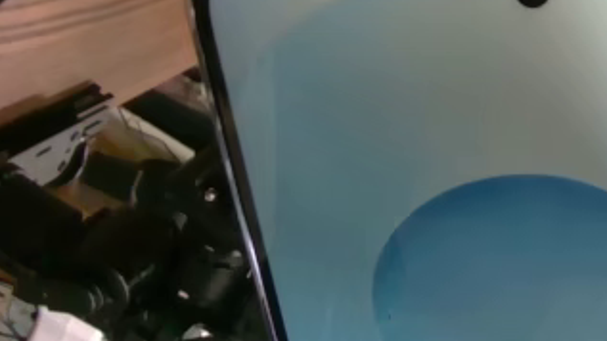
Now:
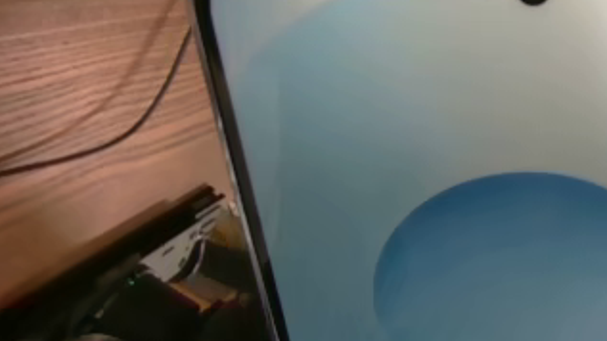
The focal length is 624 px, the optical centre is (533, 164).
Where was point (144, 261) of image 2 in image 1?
[14, 160]
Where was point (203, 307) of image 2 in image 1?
[86, 215]
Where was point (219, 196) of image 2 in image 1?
[106, 96]
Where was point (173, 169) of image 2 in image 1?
[48, 59]
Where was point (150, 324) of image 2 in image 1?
[21, 229]
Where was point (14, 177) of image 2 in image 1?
out of view
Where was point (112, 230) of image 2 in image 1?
out of view
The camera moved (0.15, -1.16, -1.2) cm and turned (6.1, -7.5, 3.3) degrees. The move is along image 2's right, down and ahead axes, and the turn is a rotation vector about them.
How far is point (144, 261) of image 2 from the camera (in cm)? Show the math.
Same point in image 1: (14, 160)
Lens distortion: too large to triangulate
Depth by eye ~ 52.6 cm
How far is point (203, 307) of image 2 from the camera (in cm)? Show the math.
Same point in image 1: (86, 215)
Lens distortion: small
Without the rotation = (86, 215) rotated by (-6.1, 7.5, -3.3) degrees = (199, 298)
Shift in y = 298 - 307 = -9 px, too small to triangulate
Depth by eye ~ 52.1 cm
